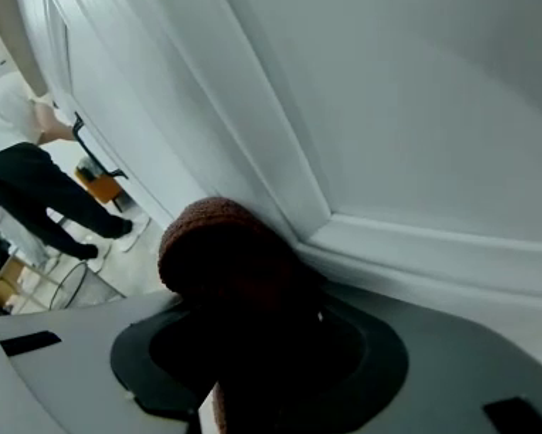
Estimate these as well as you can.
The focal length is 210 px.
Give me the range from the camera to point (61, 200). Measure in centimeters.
82.3 cm.
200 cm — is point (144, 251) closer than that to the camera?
Yes.
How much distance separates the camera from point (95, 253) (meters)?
1.174 m.
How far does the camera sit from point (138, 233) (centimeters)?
122.5 cm.
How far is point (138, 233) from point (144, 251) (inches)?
8.1 in.
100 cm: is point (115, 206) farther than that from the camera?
Yes.
